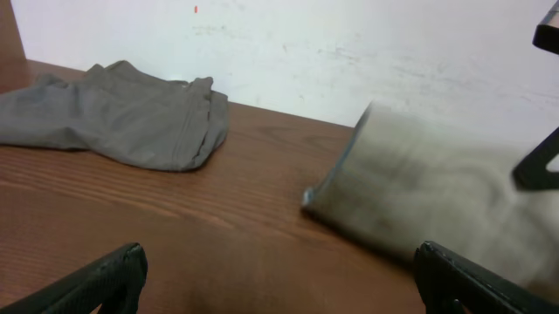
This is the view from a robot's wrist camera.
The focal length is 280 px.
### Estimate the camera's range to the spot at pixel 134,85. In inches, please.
It's 19.5 in away.

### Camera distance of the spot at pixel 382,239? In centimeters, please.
Depth: 31.2 cm.

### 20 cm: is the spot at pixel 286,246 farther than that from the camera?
Yes.

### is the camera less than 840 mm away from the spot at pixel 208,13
Yes.

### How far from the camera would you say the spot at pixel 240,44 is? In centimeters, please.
Close to 53.8 cm.

